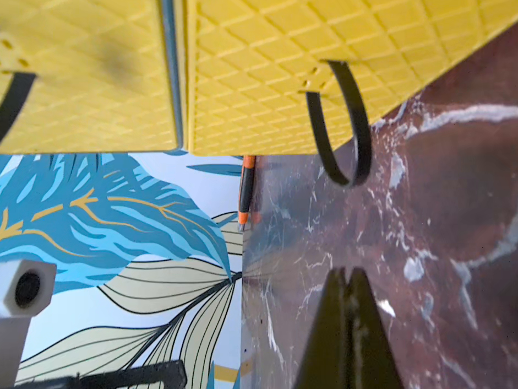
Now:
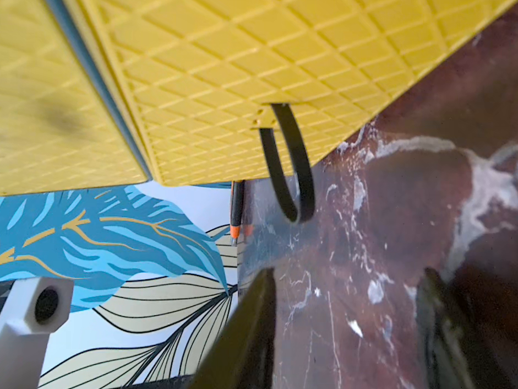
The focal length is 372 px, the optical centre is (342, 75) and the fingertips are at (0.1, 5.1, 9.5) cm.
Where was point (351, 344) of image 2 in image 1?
[380, 324]
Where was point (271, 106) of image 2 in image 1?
[329, 63]
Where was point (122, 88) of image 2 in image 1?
[188, 27]
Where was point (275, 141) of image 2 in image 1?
[321, 107]
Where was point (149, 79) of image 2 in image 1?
[218, 18]
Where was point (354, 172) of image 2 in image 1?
[391, 149]
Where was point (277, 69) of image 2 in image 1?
[350, 16]
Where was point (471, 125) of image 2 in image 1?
out of view
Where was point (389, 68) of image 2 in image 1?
[462, 25]
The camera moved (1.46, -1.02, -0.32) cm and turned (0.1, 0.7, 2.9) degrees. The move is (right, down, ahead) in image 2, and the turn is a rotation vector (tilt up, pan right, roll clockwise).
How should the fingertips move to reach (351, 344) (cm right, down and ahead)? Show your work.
Same point in image 1: (380, 324)
Lens distortion: small
With the camera's turn undone = (380, 324) rotated by (-0.1, -0.7, -2.9) degrees = (388, 322)
Shift in x = 388 − 351 = 37 px
Pixels from centre = 388 − 342 = 46 px
Depth = (focal length × move right − pixels from centre × move ahead) / shift = (372 × 1.46 − 46 × (-0.32)) / 37 = (543.12 − (-14.72)) / 37 = 557.84 / 37 = 15.1 cm
Right of the camera ≈ 0.4 cm
Down from the camera ≈ 10.2 cm
Offset = (right, down, depth) − fingertips = (0.4, 10.2, 15.1) − (0.1, 5.1, 9.5) = (0.3, 5.1, 5.6) cm
Between the fingers? no
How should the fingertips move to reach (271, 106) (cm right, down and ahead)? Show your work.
Same point in image 1: (329, 63)
Lens distortion: small
With the camera's turn undone = (329, 63) rotated by (-0.1, -0.7, -2.9) degrees = (324, 64)
Shift in x = 324 − 271 = 53 px
Pixels from centre = 324 − 342 = -18 px
Depth = (focal length × move right − pixels from centre × move ahead) / shift = (372 × 1.46 − (-18) × (-0.32)) / 53 = (543.12 − 5.76) / 53 = 537.36 / 53 = 10.1 cm
Right of the camera = (x − centre x) × depth / focal length = (271 − 342) × 10.1 / 372 = -1.9 cm
Down from the camera = (y − centre y) × depth / focal length = (106 − 75) × 10.1 / 372 = 0.8 cm
Offset = (right, down, depth) − fingertips = (-1.9, 0.8, 10.1) − (0.1, 5.1, 9.5) = (-2.0, -4.3, 0.6) cm
Between the fingers? no
